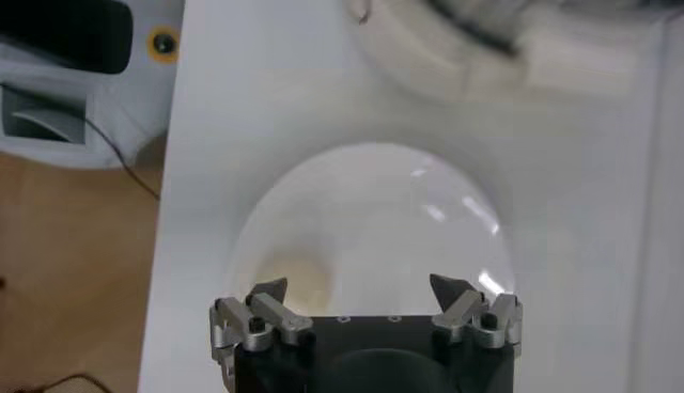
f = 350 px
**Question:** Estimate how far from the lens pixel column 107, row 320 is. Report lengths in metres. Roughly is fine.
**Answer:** 1.04 metres

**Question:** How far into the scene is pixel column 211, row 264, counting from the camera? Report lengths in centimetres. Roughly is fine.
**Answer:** 36 centimetres

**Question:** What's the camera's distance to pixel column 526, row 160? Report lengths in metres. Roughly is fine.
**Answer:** 0.42 metres

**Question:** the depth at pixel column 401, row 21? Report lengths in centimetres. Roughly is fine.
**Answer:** 29 centimetres

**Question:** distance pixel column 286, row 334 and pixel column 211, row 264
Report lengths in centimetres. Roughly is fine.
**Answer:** 24 centimetres

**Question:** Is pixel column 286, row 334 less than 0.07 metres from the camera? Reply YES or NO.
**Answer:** NO

